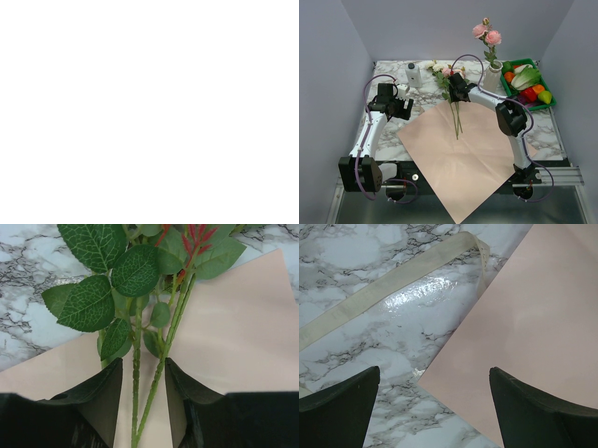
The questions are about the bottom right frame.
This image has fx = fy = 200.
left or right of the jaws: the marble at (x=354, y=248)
left

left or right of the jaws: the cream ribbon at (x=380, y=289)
left

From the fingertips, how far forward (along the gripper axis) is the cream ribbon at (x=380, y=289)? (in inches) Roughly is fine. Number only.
6

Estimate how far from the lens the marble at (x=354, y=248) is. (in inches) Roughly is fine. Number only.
10

